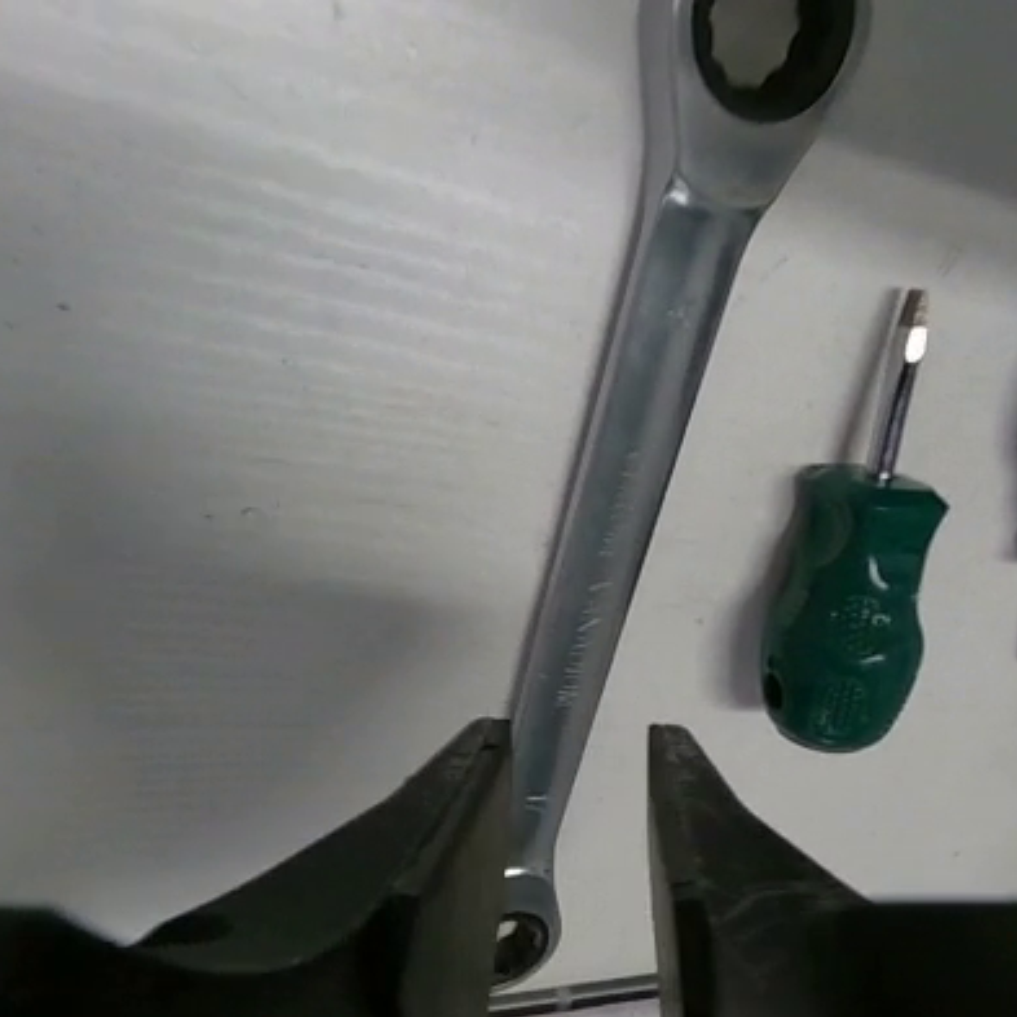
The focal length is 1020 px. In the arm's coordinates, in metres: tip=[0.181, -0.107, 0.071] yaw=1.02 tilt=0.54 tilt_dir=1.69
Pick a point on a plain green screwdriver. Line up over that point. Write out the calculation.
Plain green screwdriver: at (844, 627)
Where the gripper would land: (457, 569)
Offset right in the image ≈ 0.073 m
Offset up in the image ≈ -0.017 m
Image right, in the arm's axes = (cos(yaw), sin(yaw)) = (cos(1.02), sin(1.02)) = (0.523, 0.852)
Image up, in the arm's axes = (-sin(yaw), cos(yaw)) = (-0.852, 0.523)
Move = offset right × image right + offset up × image up = 0.073 × (0.523, 0.852) + (-0.017) × (-0.852, 0.523) = (0.053, 0.053) m
New position = tip + move = (0.181, -0.107) + (0.053, 0.053) = (0.234, -0.054) m
Distance to move = √(0.053² + 0.053²) = 0.075 m
Lined up before moving (within 0.02 m)? 0.075 ≥ 0.02, so no
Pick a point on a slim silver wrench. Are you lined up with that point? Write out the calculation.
Slim silver wrench: at (728, 141)
Where the gripper would land: (457, 569)
Offset right in the image ≈ 0.050 m
Offset up in the image ≈ 0.073 m
Image right, in the arm's axes = (cos(yaw), sin(yaw)) = (cos(1.02), sin(1.02)) = (0.523, 0.852)
Image up, in the arm's axes = (-sin(yaw), cos(yaw)) = (-0.852, 0.523)
Move = offset right × image right + offset up × image up = 0.050 × (0.523, 0.852) + 0.073 × (-0.852, 0.523) = (-0.036, 0.081) m
New position = tip + move = (0.181, -0.107) + (-0.036, 0.081) = (0.145, -0.026) m
Distance to move = √((-0.036)² + 0.081²) = 0.089 m
Lined up (within 0.02 m)? 0.089 ≥ 0.02, so no
